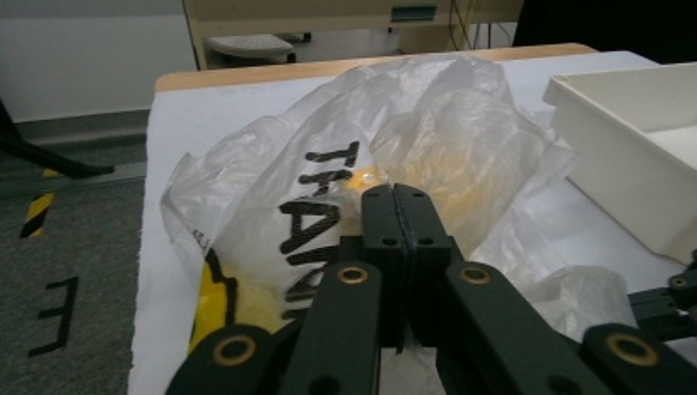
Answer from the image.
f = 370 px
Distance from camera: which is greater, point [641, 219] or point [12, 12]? point [12, 12]
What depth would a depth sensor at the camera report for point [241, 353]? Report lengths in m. 0.056 metres
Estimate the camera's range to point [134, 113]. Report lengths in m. 1.426 metres
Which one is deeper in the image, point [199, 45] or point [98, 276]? point [199, 45]
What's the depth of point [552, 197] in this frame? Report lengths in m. 0.340 metres
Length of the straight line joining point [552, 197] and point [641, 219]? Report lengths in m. 0.069 metres
